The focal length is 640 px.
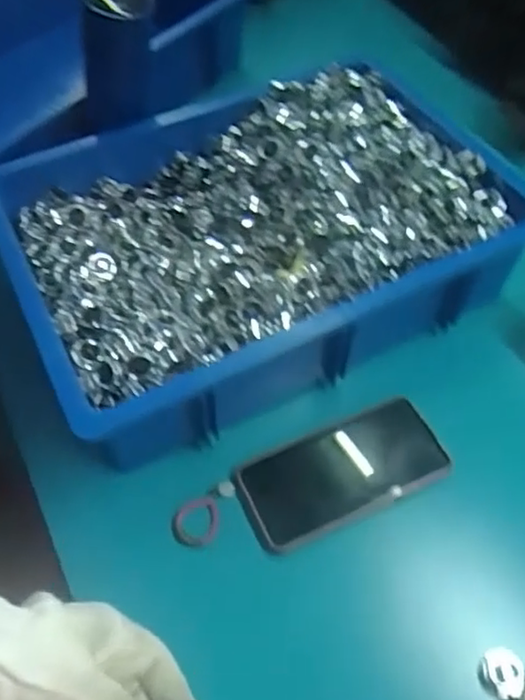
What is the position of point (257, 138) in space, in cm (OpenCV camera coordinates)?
(-0.6, -23.1, 69.4)

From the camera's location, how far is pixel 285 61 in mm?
1062

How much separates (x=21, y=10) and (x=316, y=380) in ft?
2.61

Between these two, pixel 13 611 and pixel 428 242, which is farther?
pixel 428 242

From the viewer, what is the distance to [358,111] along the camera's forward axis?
2.313ft

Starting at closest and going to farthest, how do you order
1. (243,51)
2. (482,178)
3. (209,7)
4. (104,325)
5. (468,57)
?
(104,325), (482,178), (209,7), (243,51), (468,57)

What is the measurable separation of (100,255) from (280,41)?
64.1 centimetres

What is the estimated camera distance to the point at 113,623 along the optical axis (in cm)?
36.3

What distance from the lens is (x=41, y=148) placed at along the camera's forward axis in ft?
2.14

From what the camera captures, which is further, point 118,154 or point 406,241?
point 118,154

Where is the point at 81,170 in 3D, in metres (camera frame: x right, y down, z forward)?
(-0.188, -0.187, 0.658)

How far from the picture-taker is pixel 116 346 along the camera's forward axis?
0.51 m

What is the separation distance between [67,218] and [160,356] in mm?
214

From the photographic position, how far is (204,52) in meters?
0.98

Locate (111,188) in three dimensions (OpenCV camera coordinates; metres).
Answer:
(-0.159, -0.171, 0.671)

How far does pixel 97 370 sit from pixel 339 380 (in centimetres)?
23.0

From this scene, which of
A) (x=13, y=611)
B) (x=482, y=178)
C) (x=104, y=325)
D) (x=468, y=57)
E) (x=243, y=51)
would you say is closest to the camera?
(x=13, y=611)

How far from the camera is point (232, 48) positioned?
98.6 centimetres

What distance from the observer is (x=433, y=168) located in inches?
25.61

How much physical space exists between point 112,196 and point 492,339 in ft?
1.38

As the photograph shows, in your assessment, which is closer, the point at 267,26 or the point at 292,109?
the point at 292,109

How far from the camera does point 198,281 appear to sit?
558mm

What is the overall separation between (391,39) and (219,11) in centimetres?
35.3
